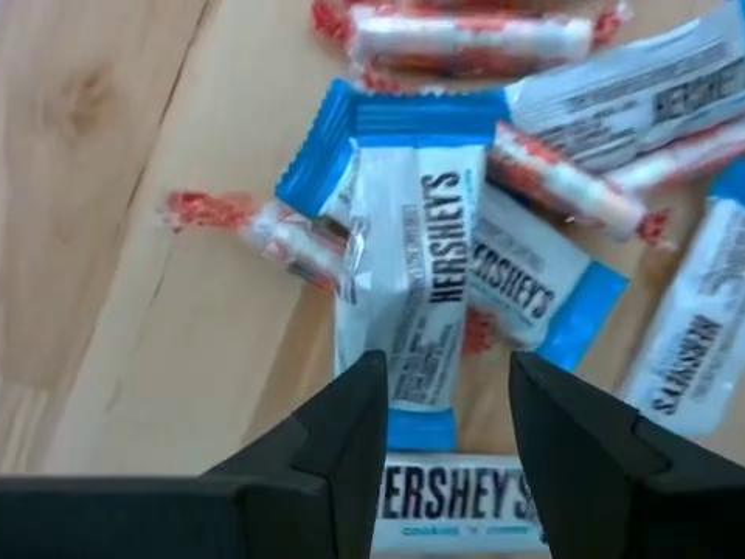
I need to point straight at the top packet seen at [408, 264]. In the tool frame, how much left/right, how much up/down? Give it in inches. left: 0.4 in, up: 0.9 in
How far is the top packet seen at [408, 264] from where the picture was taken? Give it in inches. 4.3 in
